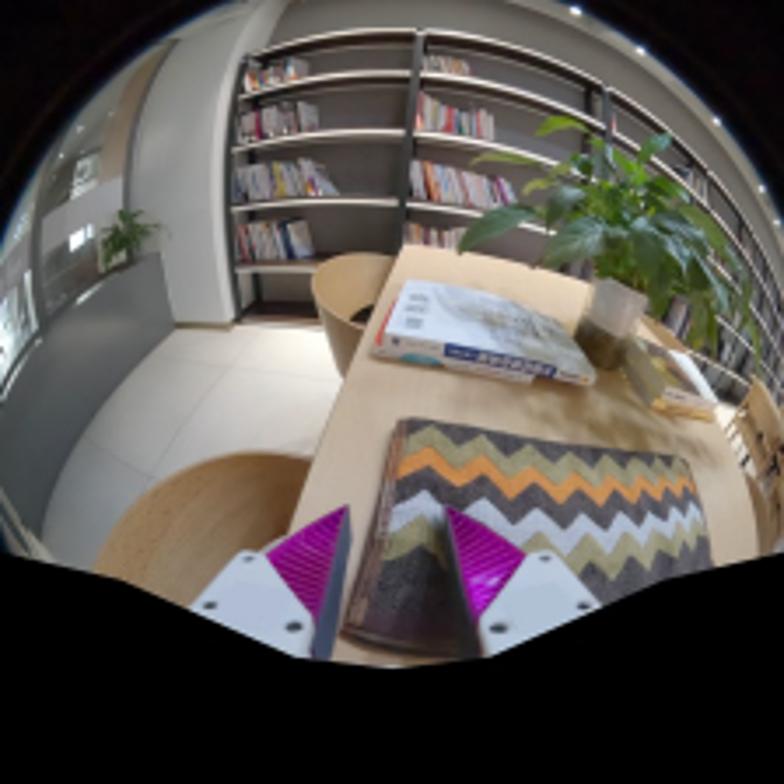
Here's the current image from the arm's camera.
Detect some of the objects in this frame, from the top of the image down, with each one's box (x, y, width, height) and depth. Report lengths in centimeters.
thick white book: [287, 220, 28, 39]; 163.3 cm
wooden chair: [312, 252, 80, 122]; 76.0 cm
thick white book: [374, 280, 221, 105]; 34.9 cm
zigzag patterned placemat: [343, 420, 371, 238]; 17.5 cm
wooden chair: [94, 452, 218, 154]; 23.0 cm

